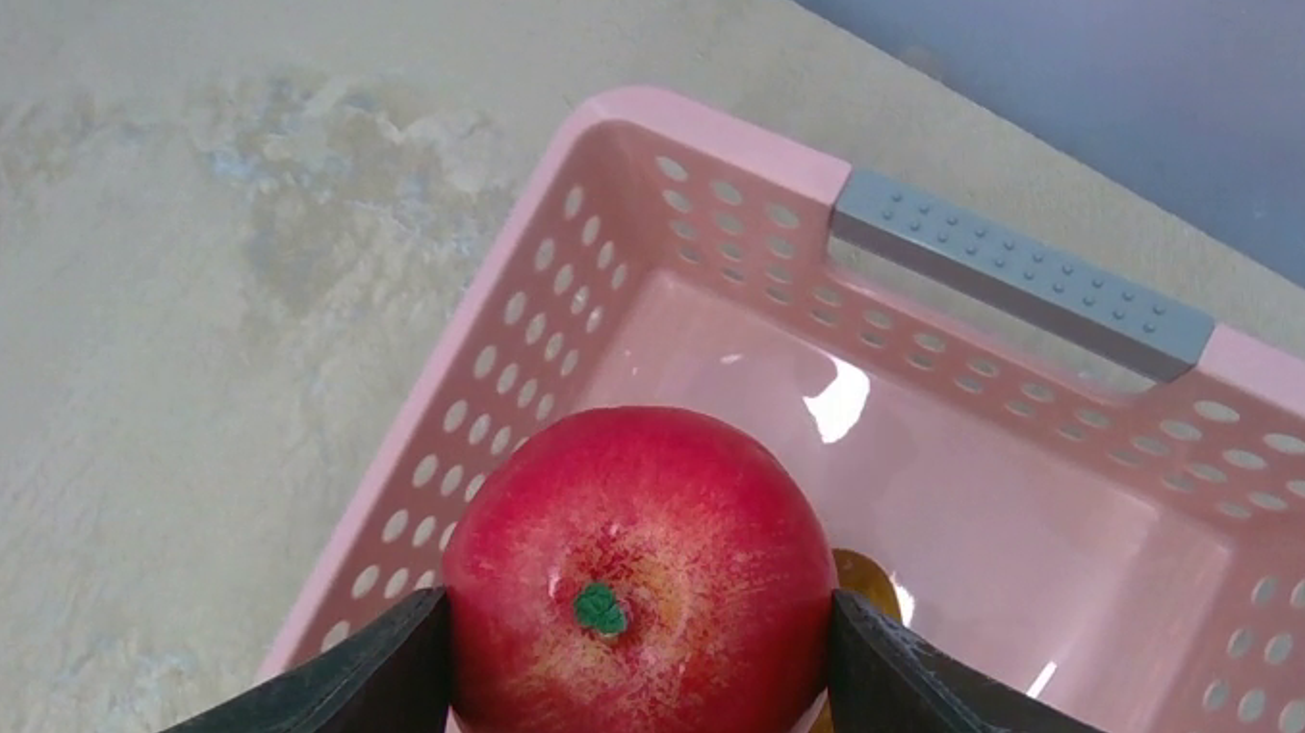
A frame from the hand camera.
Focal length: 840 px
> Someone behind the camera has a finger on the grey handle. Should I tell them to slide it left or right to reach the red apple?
left
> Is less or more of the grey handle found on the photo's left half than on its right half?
less
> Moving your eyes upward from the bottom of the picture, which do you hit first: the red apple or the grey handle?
the red apple
